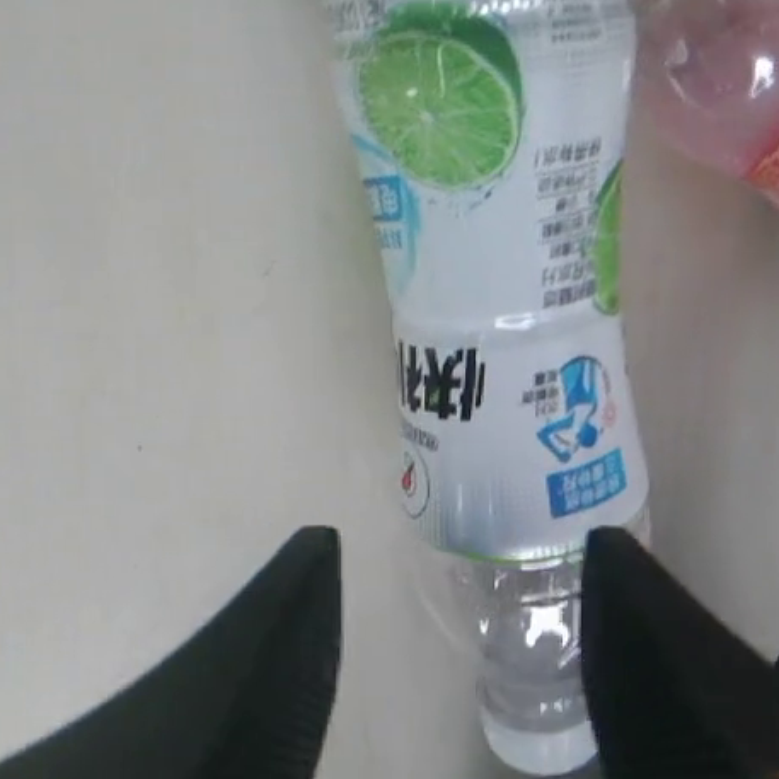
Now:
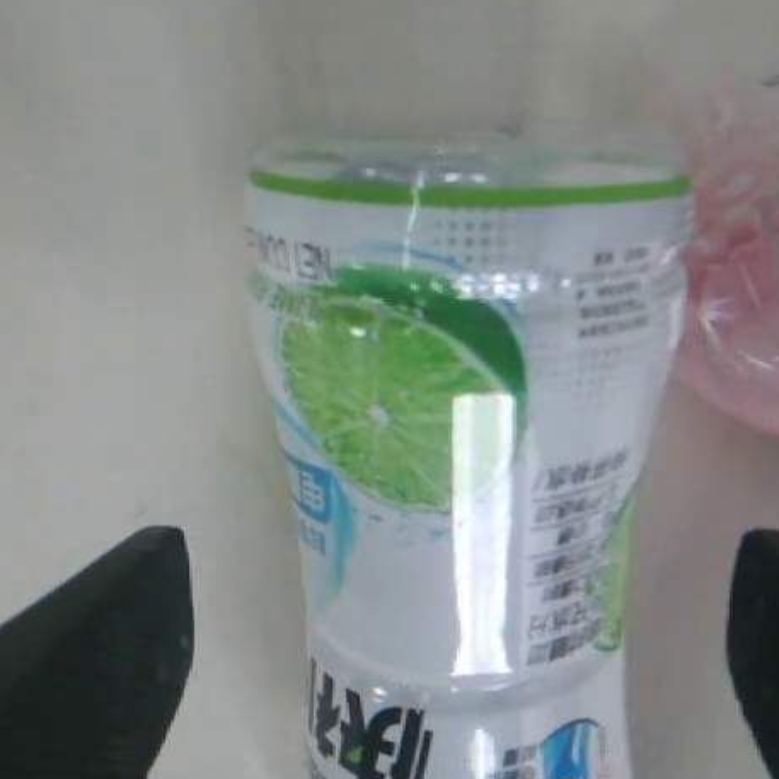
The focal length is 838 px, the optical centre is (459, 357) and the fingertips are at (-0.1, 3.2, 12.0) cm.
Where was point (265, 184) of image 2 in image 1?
out of view
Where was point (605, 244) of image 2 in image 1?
out of view
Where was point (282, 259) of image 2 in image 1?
[353, 19]
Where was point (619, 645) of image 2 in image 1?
[614, 314]
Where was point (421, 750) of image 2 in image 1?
[479, 379]
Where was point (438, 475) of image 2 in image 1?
[470, 158]
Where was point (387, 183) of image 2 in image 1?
out of view
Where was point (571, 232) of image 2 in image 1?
out of view
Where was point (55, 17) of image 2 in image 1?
out of view
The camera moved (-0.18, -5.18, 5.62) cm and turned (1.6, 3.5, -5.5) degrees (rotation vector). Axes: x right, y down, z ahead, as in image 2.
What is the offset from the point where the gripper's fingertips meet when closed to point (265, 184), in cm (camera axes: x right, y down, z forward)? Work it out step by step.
In image 1: out of view, so can't triangulate
Depth ≈ 11.4 cm
Right of the camera = (x - centre x) · depth / focal length = (265 - 459) · 11.4 / 838 = -2.6 cm
Down from the camera = (y - centre y) · depth / focal length = (184 - 357) · 11.4 / 838 = -2.4 cm
Offset = (right, down, depth) - fingertips = (-2.6, -2.4, 11.4) - (-0.1, 3.2, 12.0) = (-2.5, -5.6, -0.6) cm
Between the fingers? no
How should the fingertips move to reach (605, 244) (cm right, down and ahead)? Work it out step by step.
In image 1: out of view, so can't triangulate
Depth ≈ 11.1 cm
Right of the camera = (x - centre x) · depth / focal length = (605 - 459) · 11.1 / 838 = 1.9 cm
Down from the camera = (y - centre y) · depth / focal length = (244 - 357) · 11.1 / 838 = -1.5 cm
Offset = (right, down, depth) - fingertips = (1.9, -1.5, 11.1) - (-0.1, 3.2, 12.0) = (2.0, -4.7, -0.9) cm
Between the fingers? no
